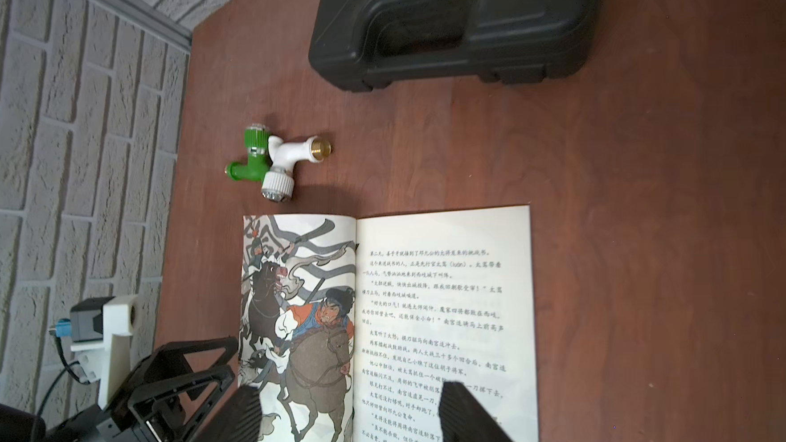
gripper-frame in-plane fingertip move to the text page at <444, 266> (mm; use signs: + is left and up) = (-78, -55)
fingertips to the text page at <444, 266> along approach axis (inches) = 6
